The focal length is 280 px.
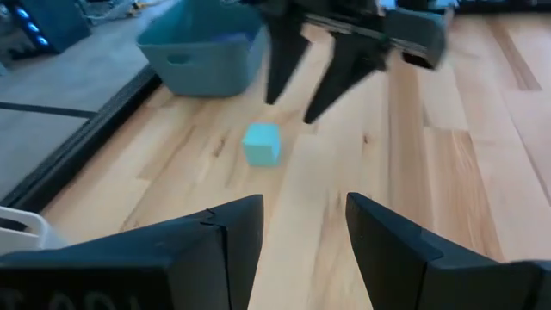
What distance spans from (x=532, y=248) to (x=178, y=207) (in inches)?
11.22

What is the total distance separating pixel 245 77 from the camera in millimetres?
359

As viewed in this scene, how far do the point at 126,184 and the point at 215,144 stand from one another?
0.10 metres

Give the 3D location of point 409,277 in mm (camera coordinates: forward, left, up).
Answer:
(63, -30, -27)

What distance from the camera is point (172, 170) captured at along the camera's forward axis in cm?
29.1

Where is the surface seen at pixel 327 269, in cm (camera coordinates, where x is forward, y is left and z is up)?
(20.8, -3.7, -8.3)

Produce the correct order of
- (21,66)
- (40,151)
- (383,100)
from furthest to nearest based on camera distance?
(21,66) > (40,151) > (383,100)

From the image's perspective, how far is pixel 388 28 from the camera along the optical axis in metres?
0.18

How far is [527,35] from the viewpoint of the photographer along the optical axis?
1.304ft

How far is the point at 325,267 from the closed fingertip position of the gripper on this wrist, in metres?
0.12

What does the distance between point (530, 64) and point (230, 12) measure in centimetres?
43.1

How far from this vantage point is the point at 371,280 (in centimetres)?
8.3

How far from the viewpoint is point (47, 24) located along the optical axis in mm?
2467

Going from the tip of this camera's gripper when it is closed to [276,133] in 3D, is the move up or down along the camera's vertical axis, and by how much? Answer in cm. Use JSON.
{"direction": "up", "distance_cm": 4.3}

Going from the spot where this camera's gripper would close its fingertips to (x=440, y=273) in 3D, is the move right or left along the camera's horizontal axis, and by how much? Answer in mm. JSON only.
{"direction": "right", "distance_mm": 21}

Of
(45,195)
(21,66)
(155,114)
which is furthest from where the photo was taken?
(21,66)

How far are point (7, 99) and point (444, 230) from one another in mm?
2941

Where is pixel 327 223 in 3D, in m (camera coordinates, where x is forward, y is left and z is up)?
(0.232, -0.041, -0.054)

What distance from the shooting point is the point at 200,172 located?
11.24 inches

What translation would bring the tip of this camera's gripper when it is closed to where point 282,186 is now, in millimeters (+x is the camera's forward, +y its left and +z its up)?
(154, 6, -7)

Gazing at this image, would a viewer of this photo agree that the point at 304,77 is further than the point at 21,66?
No

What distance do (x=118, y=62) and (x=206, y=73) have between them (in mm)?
2481

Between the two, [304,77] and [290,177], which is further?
[304,77]

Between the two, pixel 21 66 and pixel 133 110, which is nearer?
pixel 133 110

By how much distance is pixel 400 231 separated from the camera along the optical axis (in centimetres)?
7.2

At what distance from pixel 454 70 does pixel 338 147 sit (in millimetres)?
208

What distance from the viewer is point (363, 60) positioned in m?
0.22
